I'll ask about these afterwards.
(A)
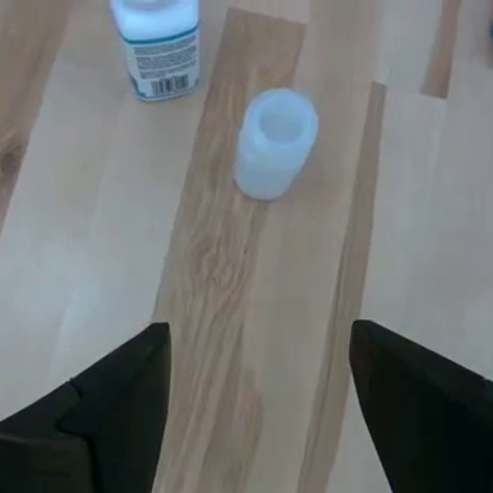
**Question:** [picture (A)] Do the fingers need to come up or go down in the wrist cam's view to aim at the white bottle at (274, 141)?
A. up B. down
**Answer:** A

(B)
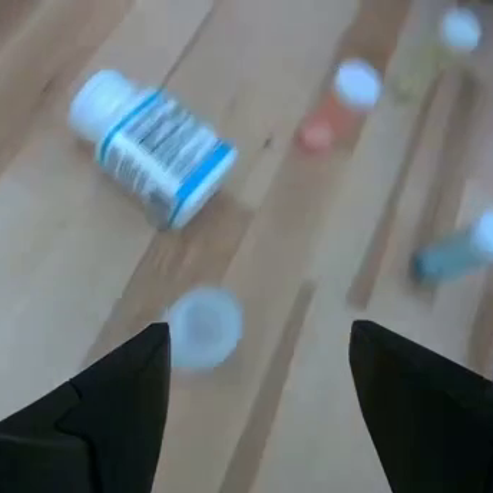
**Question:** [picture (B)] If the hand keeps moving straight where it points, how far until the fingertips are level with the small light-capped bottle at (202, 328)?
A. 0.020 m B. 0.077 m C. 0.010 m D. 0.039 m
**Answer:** B

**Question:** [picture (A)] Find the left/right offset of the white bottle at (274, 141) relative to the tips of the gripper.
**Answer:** 0.013 m to the right

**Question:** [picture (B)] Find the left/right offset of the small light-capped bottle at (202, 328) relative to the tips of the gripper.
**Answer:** 0.017 m to the left

